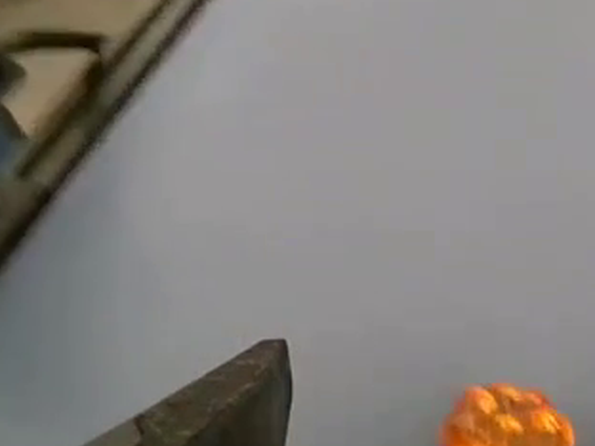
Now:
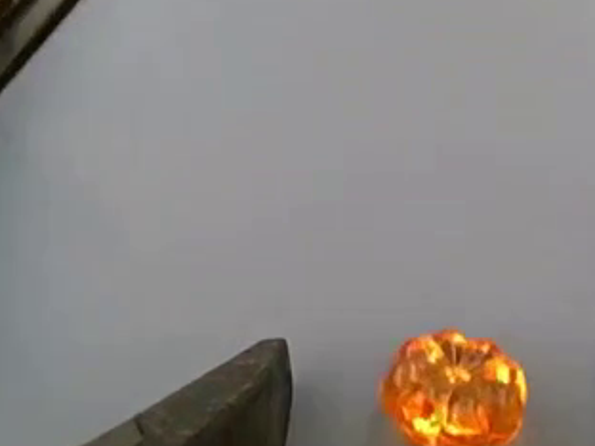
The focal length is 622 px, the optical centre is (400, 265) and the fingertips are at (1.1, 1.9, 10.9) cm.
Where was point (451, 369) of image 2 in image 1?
[504, 418]
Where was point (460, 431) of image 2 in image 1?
out of view
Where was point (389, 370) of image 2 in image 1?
[449, 418]
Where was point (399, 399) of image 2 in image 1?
[458, 444]
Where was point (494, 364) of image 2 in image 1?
[541, 414]
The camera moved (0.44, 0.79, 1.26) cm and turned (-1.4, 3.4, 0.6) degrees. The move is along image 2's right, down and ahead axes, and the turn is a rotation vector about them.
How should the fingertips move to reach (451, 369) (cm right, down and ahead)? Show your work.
Same point in image 1: (504, 418)
Lens distortion: small
Corrected for the turn = (504, 418) rotated by (1.4, -3.4, -0.6) degrees = (467, 400)
Shift in y = 400 - 369 = 31 px
Pixels from centre = 400 - 265 = 135 px
Depth = (focal length × move down - pixels from centre × move ahead) / shift = (622 × 0.79 - 135 × 1.26) / 31 = (491.38 - 170.1) / 31 = 321.28 / 31 = 10.4 cm
Right of the camera = (x - centre x) × depth / focal length = (451 - 400) × 10.4 / 622 = 0.9 cm
Down from the camera = (y - centre y) × depth / focal length = (369 - 265) × 10.4 / 622 = 1.7 cm
Offset = (right, down, depth) - fingertips = (0.9, 1.7, 10.4) - (1.1, 1.9, 10.9) = (-0.2, -0.2, -0.5) cm
Is that point where the fingertips would close? yes
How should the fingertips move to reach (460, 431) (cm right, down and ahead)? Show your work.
Same point in image 1: out of view, so can't triangulate
Estimated depth ≈ 10.0 cm
Right of the camera = (x - centre x) × depth / focal length = (460 - 400) × 10.0 / 622 = 1.0 cm
Down from the camera = (y - centre y) × depth / focal length = (431 - 265) × 10.0 / 622 = 2.7 cm
Offset = (right, down, depth) - fingertips = (1.0, 2.7, 10.0) - (1.1, 1.9, 10.9) = (-0.1, 0.8, -0.9) cm
Is that point where the fingertips would close? yes
